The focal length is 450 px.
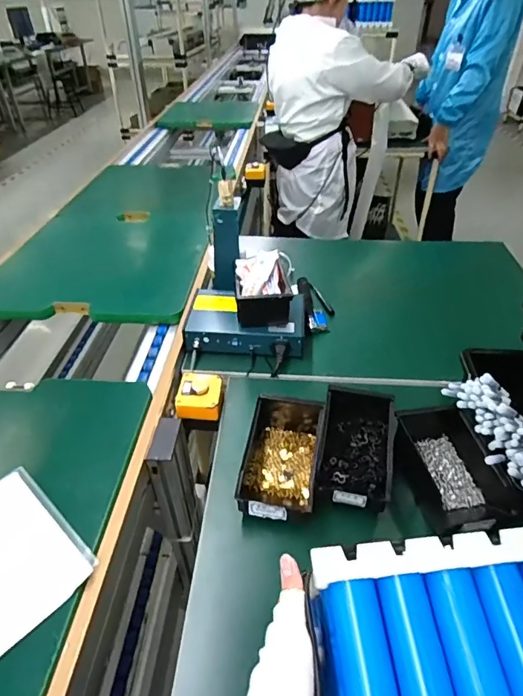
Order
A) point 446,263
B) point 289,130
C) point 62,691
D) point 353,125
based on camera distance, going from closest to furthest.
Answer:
point 62,691 → point 446,263 → point 289,130 → point 353,125

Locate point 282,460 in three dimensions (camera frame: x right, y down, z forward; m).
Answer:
(0.032, 0.171, 0.685)

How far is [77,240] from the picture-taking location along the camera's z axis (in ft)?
4.33

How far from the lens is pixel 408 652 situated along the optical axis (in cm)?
35.1

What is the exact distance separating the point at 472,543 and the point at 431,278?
0.97 metres

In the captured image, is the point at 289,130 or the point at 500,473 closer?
the point at 500,473

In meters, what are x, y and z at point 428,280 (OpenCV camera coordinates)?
(0.459, -0.185, 1.244)

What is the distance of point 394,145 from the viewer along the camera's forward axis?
194.4 cm

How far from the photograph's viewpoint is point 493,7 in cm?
159.6

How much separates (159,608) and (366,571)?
0.58m

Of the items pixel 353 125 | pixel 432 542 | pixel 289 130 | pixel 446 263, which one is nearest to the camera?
pixel 432 542

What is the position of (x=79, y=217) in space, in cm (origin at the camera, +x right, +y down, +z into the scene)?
(-56.7, -40.7, 140.3)

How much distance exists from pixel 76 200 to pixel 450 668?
1494mm

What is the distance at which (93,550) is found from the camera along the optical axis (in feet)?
1.77

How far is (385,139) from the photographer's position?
190.2 centimetres

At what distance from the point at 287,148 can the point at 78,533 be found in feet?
4.69

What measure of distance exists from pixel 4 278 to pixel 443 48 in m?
1.90

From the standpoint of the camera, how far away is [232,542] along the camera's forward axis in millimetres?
597

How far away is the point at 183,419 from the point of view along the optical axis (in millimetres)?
730

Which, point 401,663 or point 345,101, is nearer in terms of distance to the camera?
point 401,663

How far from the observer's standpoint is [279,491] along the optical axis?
646 mm

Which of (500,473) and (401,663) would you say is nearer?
(401,663)

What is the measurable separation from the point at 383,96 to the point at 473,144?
0.68 meters
